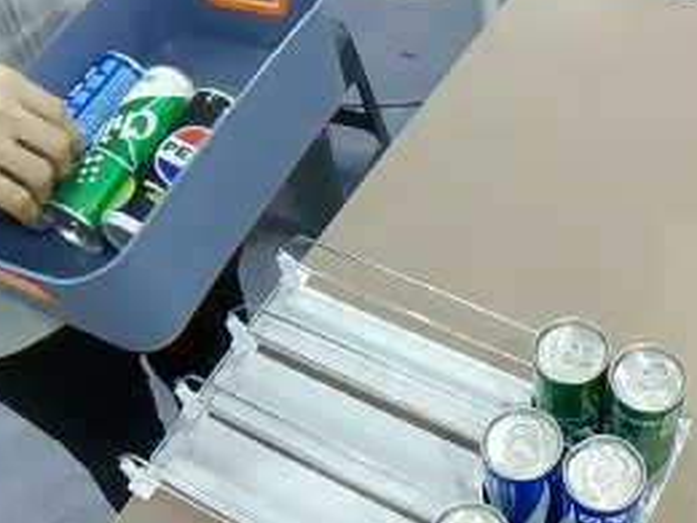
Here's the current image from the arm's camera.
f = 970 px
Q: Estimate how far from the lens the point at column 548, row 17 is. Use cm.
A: 104.8 cm
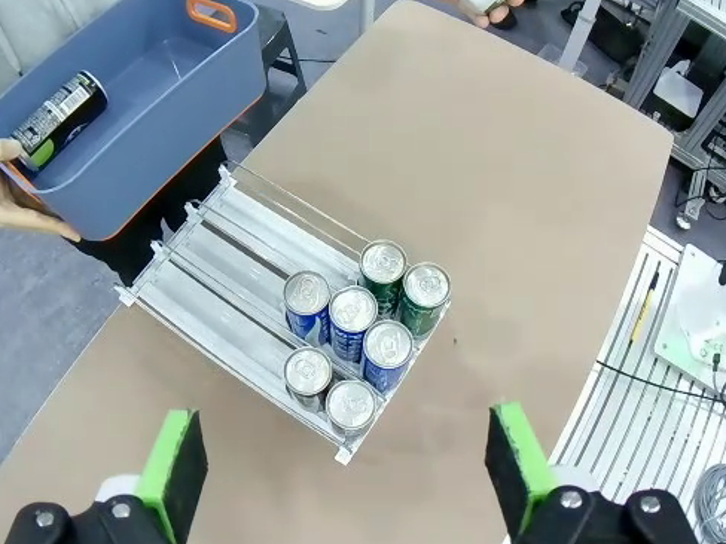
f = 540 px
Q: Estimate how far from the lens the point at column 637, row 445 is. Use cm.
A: 77.6 cm
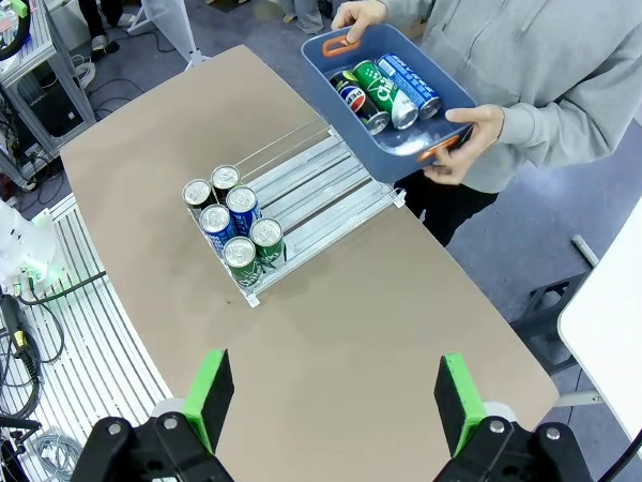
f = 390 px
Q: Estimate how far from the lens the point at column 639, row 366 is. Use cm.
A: 66.1 cm
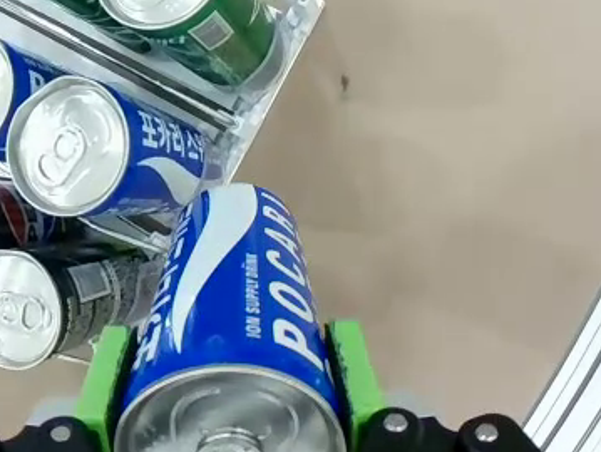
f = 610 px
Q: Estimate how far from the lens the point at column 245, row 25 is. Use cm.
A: 24.3 cm
